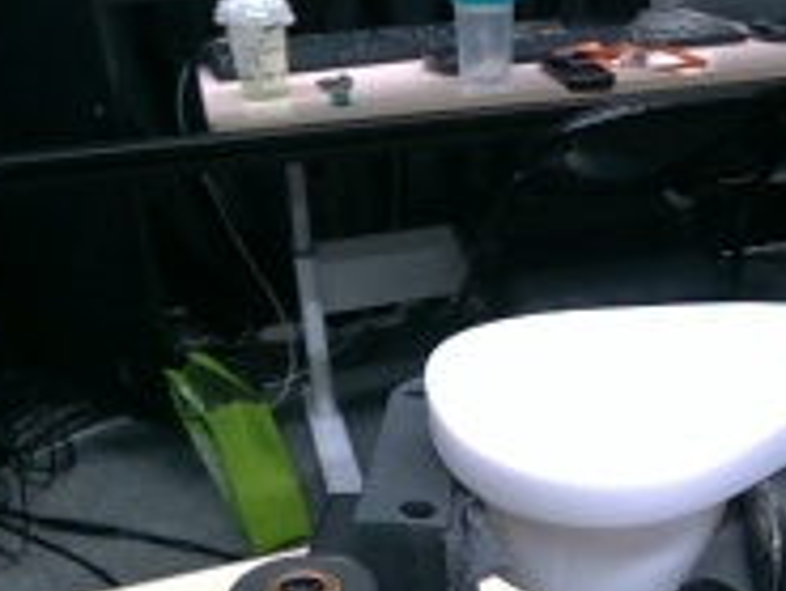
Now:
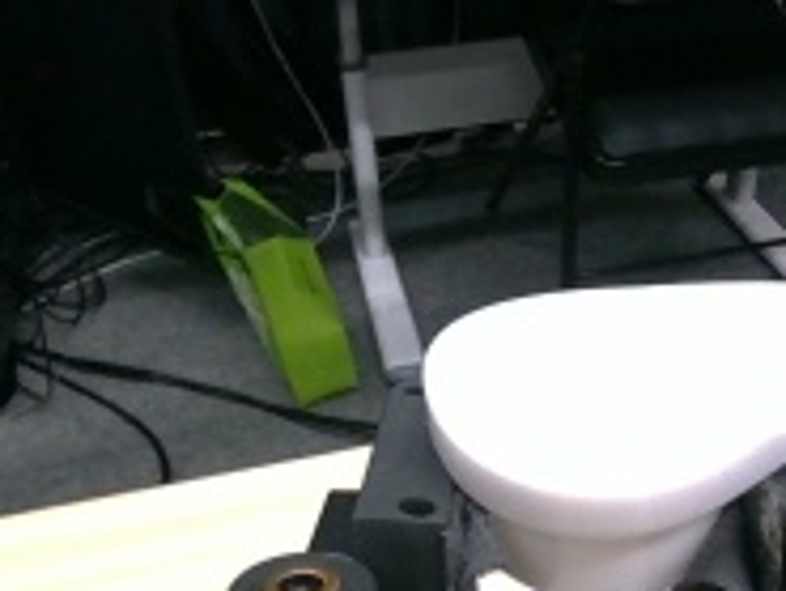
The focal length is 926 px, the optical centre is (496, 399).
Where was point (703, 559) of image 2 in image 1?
on the gripper
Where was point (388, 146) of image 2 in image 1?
[337, 319]
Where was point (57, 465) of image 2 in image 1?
out of view
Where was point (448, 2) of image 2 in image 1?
[388, 196]
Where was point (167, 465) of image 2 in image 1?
out of view
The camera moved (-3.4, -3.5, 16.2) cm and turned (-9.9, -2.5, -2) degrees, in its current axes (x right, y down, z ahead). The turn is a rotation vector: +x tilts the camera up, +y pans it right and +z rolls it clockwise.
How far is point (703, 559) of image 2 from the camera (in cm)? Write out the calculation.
Same point in image 1: it moves with the camera, so can't triangulate
Estimated depth ≈ 9.1 cm
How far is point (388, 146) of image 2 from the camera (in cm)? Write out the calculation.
Same point in image 1: (337, 319)
Lens distortion: small
With the camera's turn undone = (337, 319) rotated by (9.9, 2.5, 2) degrees = (380, 150)
Parallax in x = 380 - 388 = -8 px, too small to triangulate
Estimated depth ≈ 190.4 cm
